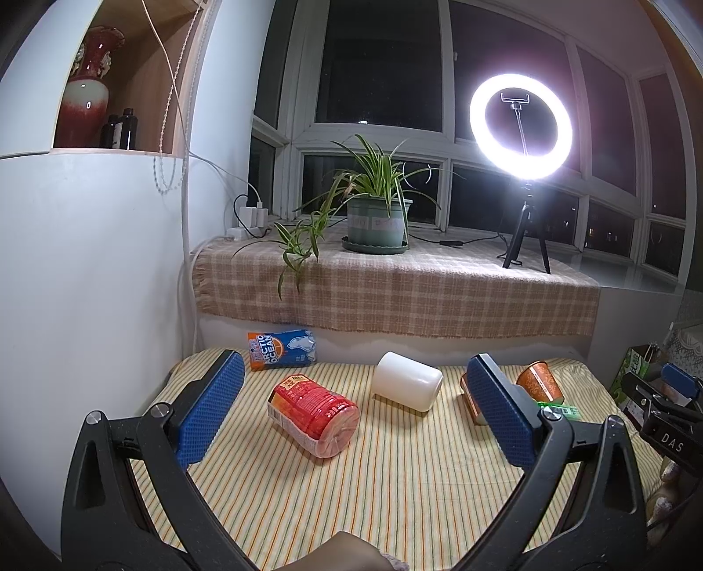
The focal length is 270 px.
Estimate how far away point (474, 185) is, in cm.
112.7
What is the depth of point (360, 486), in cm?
24.5
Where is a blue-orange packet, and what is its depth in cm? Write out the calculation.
Pixel: (289, 348)
Opposite edges: (280, 332), (284, 367)
Size in pixels = sqrt((284 - 280)^2 + (367 - 332)^2) = 35 px
Physical size: about 6.3 cm
Depth = focal length * physical size / size in pixels = 270 * 6.3 / 35 = 48.6 cm
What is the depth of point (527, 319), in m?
0.48
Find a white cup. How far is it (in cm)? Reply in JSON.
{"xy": [401, 379], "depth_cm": 37.0}
